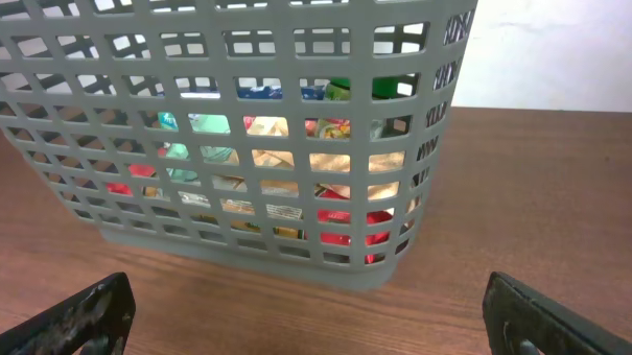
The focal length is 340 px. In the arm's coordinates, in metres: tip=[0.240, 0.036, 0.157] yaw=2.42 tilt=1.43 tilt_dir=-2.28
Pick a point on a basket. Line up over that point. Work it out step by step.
Basket: at (111, 51)
Going straight down, the gripper lands: below the picture
Gap right in the picture ≈ -0.105 m
Gap up in the picture ≈ 0.122 m
Picture right, in the arm's axes = (cos(yaw), sin(yaw)) = (cos(2.42), sin(2.42)) = (-0.751, 0.661)
Picture up, in the arm's axes = (-sin(yaw), cos(yaw)) = (-0.661, -0.751)
Move = gap right × picture right + gap up × picture up = -0.105 × (-0.751, 0.661) + 0.122 × (-0.661, -0.751) = (-0.002, -0.161) m
Target = tip + move = (0.240, 0.036) + (-0.002, -0.161) = (0.238, -0.125) m
Distance to move = √((-0.002)² + (-0.161)²) = 0.161 m
Lined up before moving (within 0.02 m)? 0.161 ≥ 0.02, so no
